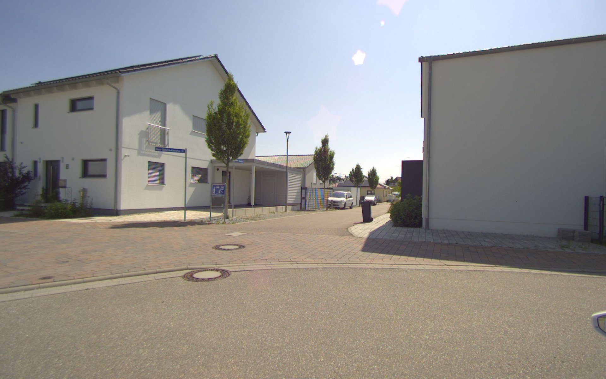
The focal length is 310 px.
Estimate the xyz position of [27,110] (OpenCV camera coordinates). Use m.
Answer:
(-14.84, -4.17, 16.60)

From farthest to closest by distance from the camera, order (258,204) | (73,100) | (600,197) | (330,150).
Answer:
(330,150)
(258,204)
(73,100)
(600,197)

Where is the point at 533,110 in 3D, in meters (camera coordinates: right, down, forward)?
(7.46, -2.57, 10.15)

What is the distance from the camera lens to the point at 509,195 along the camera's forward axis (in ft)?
34.3

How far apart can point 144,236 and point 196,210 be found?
8004 millimetres

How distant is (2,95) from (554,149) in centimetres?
2534

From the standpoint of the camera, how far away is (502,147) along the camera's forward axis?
34.6 ft

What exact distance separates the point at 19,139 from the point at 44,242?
1413cm

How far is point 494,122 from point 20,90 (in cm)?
2212

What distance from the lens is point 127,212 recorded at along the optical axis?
1445 cm

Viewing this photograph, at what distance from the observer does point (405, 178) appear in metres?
15.1

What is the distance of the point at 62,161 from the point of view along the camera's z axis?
15.5 meters

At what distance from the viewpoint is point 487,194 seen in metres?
10.7

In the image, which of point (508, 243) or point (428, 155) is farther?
point (428, 155)

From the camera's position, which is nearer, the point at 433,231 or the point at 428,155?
the point at 433,231

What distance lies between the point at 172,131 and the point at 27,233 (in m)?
9.60

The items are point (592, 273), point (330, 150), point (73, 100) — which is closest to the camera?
point (592, 273)

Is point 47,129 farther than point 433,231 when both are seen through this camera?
Yes

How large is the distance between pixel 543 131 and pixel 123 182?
16.7 metres

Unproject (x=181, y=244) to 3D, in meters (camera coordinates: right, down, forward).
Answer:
(-2.89, 1.19, 7.28)

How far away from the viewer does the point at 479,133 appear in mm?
10809

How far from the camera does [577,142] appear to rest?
984cm

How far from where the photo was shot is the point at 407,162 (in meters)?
15.0
